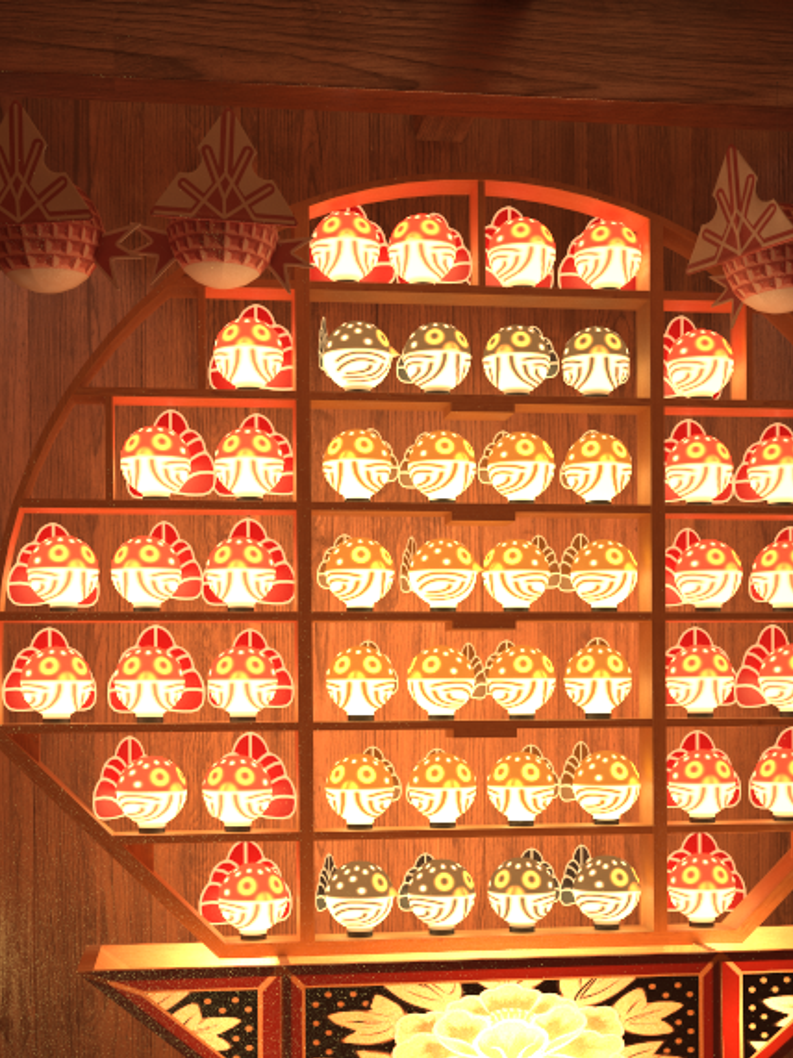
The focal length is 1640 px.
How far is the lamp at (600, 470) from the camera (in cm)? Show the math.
Endpoints: (617, 439), (577, 495)
Physical size ≈ 14.3 cm
Apparent size = sqrt((617 - 577)^2 + (495 - 439)^2) = 69 px
Distance from the camera = focal length * physical size / apparent size = 1640 * 14.3 / 69 = 339.9 cm
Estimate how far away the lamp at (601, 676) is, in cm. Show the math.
Endpoints: (572, 655), (621, 703)
Physical size ≈ 14.2 cm
Apparent size = sqrt((621 - 572)^2 + (703 - 655)^2) = 69 px
Distance from the camera = focal length * physical size / apparent size = 1640 * 14.2 / 69 = 337.5 cm
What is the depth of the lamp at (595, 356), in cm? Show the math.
Endpoints: (596, 325), (596, 395)
Physical size ≈ 14.6 cm
Apparent size = 395 - 325 = 70 px
Distance from the camera = focal length * physical size / apparent size = 1640 * 14.6 / 70 = 342.1 cm
